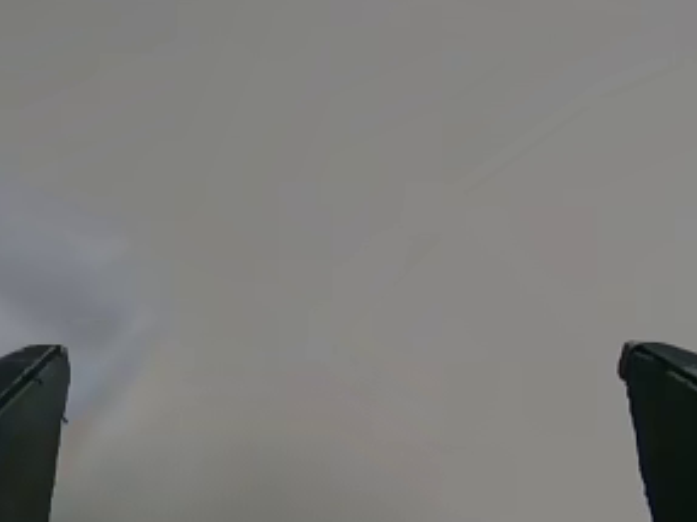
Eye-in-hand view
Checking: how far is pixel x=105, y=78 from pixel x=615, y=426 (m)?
~0.255 meters
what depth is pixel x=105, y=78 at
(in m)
Approximately 0.408 meters.
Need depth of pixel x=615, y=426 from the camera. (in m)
The camera is 0.276 meters from pixel x=615, y=426.
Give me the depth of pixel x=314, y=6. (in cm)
Around 44.4 centimeters.
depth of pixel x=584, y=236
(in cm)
33.2 centimeters, roughly.
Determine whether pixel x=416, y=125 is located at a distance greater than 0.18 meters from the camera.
yes
